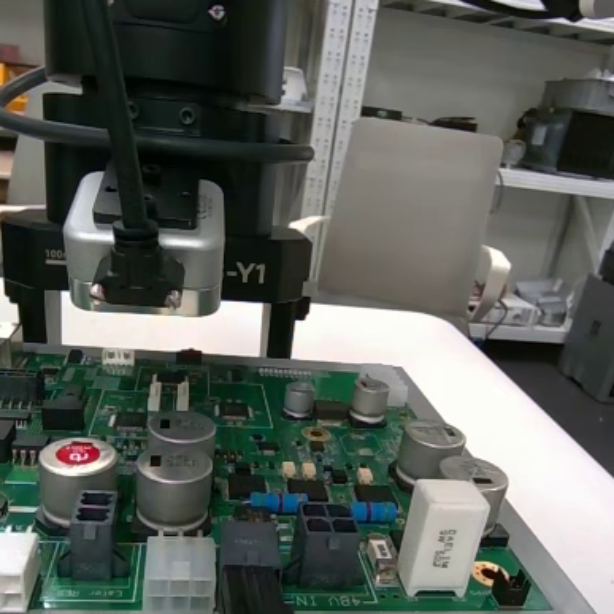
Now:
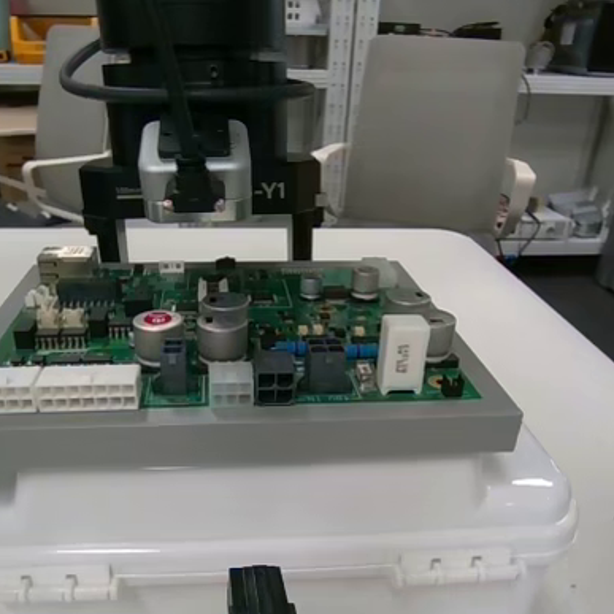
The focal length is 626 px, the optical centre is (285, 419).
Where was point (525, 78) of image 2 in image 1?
[499, 171]
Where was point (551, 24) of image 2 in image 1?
[523, 125]
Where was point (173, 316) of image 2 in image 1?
[103, 449]
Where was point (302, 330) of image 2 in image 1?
[287, 469]
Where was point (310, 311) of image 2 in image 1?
[296, 437]
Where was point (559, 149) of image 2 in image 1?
[527, 240]
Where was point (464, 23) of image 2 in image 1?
[441, 115]
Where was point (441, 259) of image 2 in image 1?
[423, 345]
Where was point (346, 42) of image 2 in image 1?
[330, 121]
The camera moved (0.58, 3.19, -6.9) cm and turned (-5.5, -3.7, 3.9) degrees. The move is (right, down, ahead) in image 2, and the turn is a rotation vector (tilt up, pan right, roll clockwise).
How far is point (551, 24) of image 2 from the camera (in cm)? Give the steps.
Same point in image 1: (523, 125)
Lens distortion: too large to triangulate
Depth by eye: about 259.6 cm
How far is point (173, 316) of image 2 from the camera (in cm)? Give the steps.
Same point in image 1: (103, 449)
Lens distortion: small
With the camera's turn undone = (103, 449) rotated by (5.5, 3.7, -3.9) degrees = (147, 400)
Parallax in y = 400 - 316 = 84 px
Pixels from centre = 400 - 419 = -19 px
Depth = (focal length * move down - pixels from centre * move ahead) / parallax = (626 * 3.19 - (-19) * (-6.9)) / 84 = (1996.94 - 131.1) / 84 = 1865.84 / 84 = 22.2 cm
